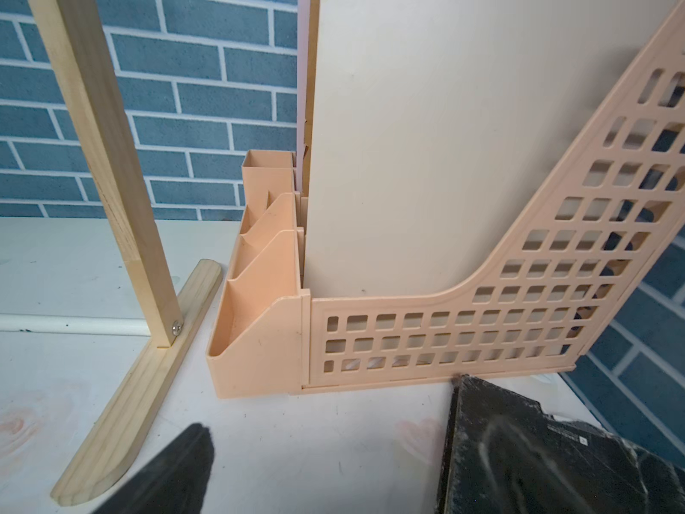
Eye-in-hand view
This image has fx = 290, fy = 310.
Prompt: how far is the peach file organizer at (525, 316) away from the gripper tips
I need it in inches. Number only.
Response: 7.6

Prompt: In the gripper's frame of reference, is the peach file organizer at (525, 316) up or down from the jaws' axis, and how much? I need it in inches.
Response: 1.8 down

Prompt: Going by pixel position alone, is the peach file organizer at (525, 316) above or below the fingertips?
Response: above

